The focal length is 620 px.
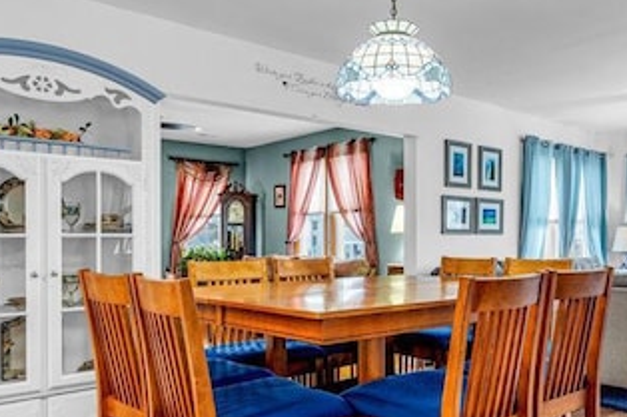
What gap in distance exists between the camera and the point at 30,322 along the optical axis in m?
3.07

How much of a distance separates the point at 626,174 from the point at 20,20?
643cm

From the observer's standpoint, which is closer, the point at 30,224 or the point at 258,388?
the point at 258,388

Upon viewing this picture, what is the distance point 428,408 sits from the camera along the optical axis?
1.68m

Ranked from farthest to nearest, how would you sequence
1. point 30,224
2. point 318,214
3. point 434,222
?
point 318,214, point 434,222, point 30,224

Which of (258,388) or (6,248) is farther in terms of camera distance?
(6,248)

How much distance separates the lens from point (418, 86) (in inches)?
94.9

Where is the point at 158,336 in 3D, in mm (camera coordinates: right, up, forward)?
(-396, -342, 1715)

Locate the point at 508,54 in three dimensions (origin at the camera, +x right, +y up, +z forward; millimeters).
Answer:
(1366, 1072, 4172)

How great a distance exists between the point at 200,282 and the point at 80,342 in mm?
736

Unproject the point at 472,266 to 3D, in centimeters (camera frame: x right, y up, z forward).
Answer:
(94, -34, 350)

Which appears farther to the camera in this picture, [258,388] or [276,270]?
[276,270]

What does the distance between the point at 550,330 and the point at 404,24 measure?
1314 millimetres

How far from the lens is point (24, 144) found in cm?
312

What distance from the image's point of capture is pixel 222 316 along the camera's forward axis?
2172mm

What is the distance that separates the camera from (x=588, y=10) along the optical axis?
10.9 ft

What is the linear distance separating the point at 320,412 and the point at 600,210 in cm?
611

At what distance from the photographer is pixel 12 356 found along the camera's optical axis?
10.1 ft

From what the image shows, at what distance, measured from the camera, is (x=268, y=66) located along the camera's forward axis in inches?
167

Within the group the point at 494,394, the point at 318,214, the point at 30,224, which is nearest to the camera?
the point at 494,394

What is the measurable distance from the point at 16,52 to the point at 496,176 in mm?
4069

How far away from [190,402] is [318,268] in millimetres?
1902

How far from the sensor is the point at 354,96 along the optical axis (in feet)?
8.35
